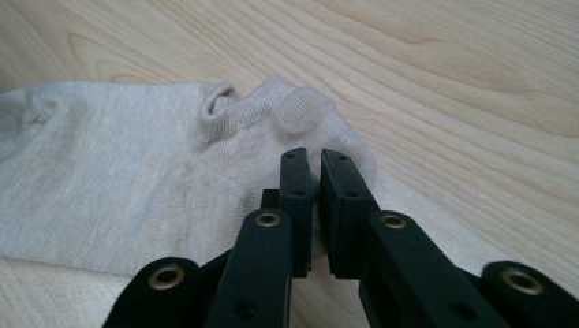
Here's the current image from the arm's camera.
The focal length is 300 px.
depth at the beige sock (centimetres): 11
